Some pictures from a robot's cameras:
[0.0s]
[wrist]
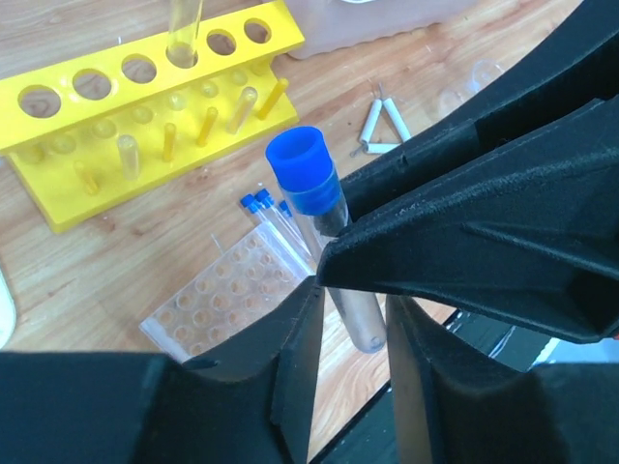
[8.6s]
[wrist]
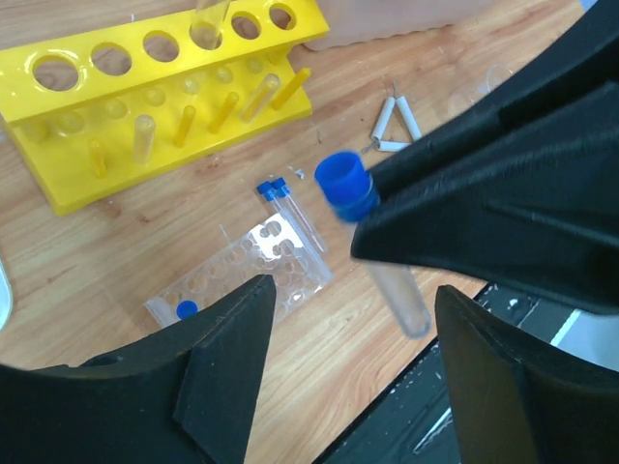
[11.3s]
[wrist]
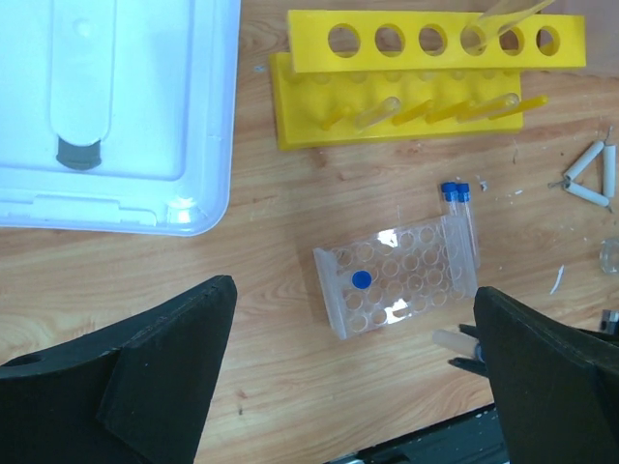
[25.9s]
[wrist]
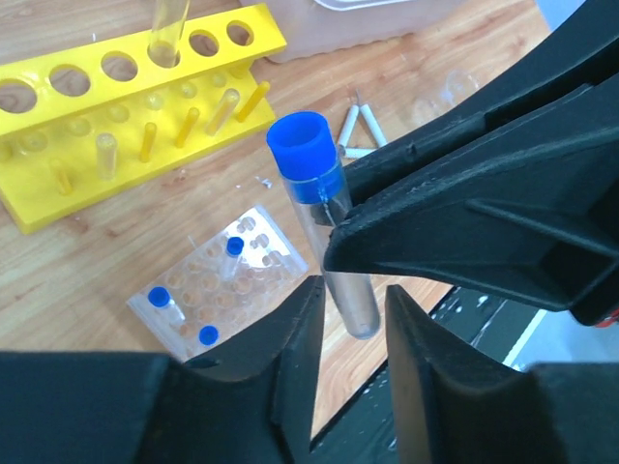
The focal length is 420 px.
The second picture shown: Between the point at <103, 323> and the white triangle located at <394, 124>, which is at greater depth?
The white triangle located at <394, 124>
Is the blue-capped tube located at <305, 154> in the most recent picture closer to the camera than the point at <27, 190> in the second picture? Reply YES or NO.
YES
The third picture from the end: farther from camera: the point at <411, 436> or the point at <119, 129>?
The point at <411, 436>
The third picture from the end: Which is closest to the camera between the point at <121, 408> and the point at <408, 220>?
The point at <121, 408>
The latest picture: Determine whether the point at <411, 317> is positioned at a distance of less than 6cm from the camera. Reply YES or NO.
NO
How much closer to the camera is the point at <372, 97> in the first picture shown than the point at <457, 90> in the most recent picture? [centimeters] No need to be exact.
9cm
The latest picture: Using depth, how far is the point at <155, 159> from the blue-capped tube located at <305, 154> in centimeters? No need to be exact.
Approximately 32cm
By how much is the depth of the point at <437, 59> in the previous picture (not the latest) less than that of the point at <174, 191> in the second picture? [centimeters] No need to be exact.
8cm
